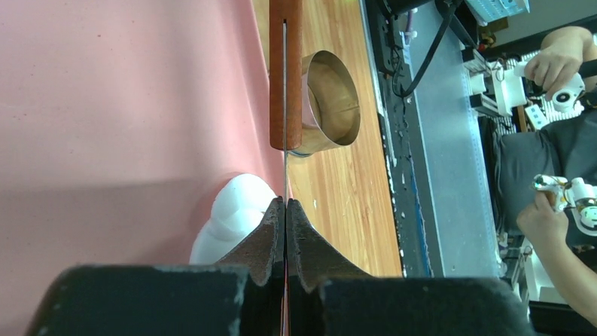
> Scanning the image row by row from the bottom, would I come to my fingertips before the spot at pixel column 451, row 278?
No.
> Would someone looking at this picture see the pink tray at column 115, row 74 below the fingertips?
No.
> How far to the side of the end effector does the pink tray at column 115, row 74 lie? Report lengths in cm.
Probably 8 cm to the left.
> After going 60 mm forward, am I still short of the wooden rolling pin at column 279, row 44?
no
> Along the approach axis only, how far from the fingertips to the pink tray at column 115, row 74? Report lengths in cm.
Approximately 4 cm.
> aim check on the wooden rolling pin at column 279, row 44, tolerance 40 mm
no
